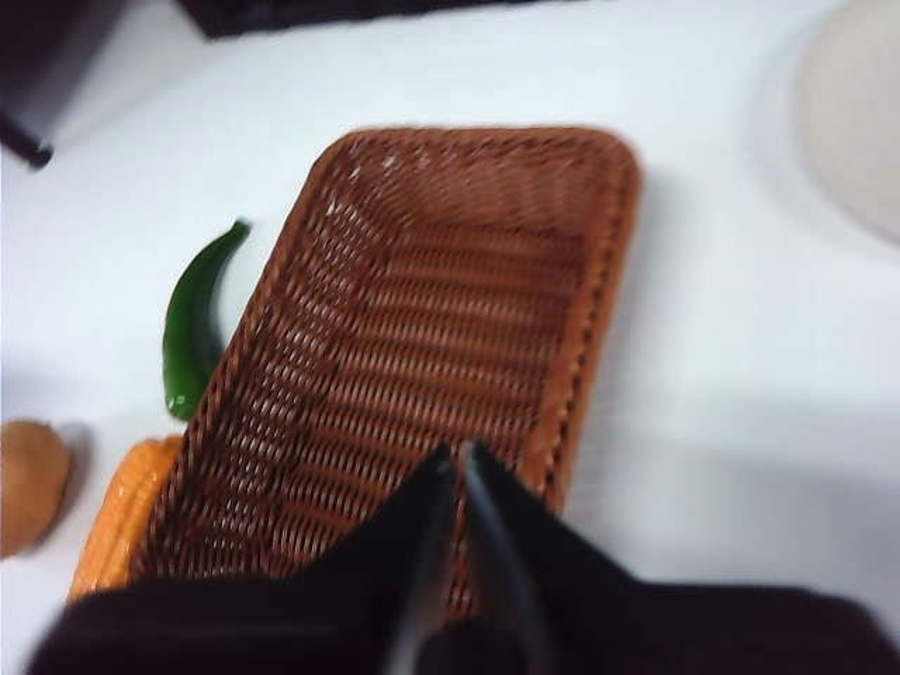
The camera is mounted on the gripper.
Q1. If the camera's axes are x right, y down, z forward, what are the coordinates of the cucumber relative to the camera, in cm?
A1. -17.6, -0.4, 41.4

